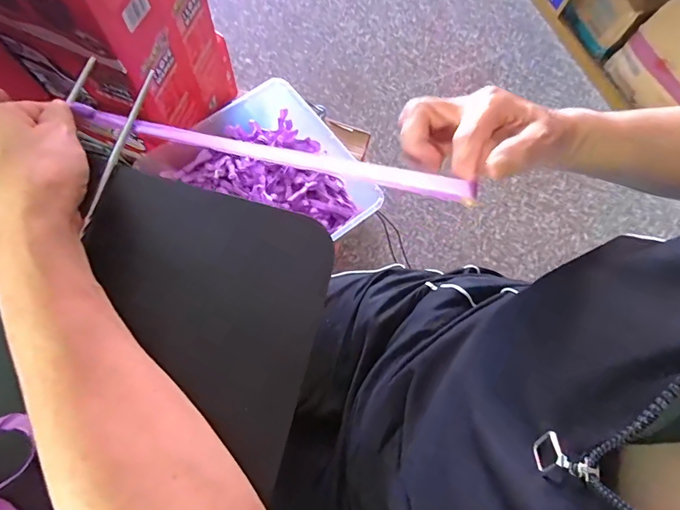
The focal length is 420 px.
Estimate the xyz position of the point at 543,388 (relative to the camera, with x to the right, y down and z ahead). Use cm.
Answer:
(11.3, 7.4, 23.5)

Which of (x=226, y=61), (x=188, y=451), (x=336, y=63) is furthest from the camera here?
(x=336, y=63)

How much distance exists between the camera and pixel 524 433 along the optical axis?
22.8 cm

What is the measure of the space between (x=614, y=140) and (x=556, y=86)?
117.2 centimetres

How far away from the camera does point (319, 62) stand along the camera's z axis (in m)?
1.260

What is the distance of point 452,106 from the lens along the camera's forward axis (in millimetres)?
285

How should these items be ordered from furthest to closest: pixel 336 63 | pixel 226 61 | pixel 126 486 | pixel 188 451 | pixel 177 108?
pixel 336 63 > pixel 226 61 > pixel 177 108 > pixel 188 451 > pixel 126 486

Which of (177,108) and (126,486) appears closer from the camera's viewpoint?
(126,486)

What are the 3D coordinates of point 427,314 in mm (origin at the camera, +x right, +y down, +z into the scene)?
(92, 62, 446)

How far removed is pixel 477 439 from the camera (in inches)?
9.58

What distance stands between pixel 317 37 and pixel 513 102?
1.173m

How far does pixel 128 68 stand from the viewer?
1.736 feet

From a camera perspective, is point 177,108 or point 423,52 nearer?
point 177,108

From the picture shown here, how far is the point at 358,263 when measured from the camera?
1059 mm

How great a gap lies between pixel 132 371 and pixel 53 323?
0.045 metres

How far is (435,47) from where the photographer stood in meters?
1.316

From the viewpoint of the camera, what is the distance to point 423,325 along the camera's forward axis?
0.438 meters

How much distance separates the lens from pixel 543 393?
0.234 m

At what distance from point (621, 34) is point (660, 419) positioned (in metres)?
1.560

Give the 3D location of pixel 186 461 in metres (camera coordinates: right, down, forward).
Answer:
(-0.075, 0.102, 0.209)

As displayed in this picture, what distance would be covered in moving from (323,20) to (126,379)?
135.3cm

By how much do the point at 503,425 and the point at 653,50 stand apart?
137.3 centimetres

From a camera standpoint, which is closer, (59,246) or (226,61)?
(59,246)
